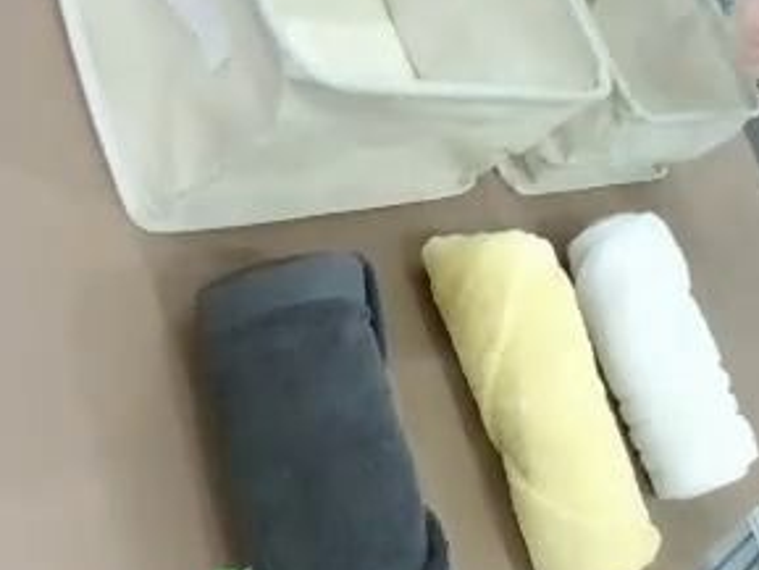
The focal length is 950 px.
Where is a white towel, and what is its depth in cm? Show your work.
Position in the image: (650, 334)
Opposite edges: (606, 222), (713, 490)
Apparent size = sqrt((713 - 606)**2 + (490 - 222)**2) = 289 px
Physical size ~ 20.6 cm
Depth = focal length * physical size / apparent size = 950 * 20.6 / 289 = 67.7 cm
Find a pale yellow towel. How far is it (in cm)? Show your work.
Position in the image: (505, 295)
Opposite edges: (484, 425), (600, 382)
Apparent size = sqrt((600 - 484)**2 + (425 - 382)**2) = 124 px
Physical size ~ 7.2 cm
Depth = focal length * physical size / apparent size = 950 * 7.2 / 124 = 55.2 cm
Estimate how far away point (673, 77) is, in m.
0.878
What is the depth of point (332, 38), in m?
0.593
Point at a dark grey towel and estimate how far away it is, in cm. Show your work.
Position in the image: (334, 526)
Opposite edges: (230, 519), (413, 469)
Apparent size = sqrt((413 - 230)**2 + (519 - 469)**2) = 190 px
Physical size ~ 8.4 cm
Depth = focal length * physical size / apparent size = 950 * 8.4 / 190 = 42.0 cm
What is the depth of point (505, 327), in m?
0.543
